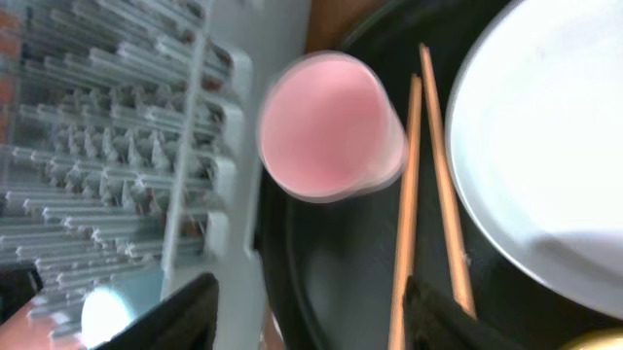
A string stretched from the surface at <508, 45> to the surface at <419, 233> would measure 12.9 cm.
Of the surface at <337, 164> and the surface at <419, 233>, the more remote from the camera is the surface at <419, 233>.
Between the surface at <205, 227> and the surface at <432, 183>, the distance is 16.2 cm.
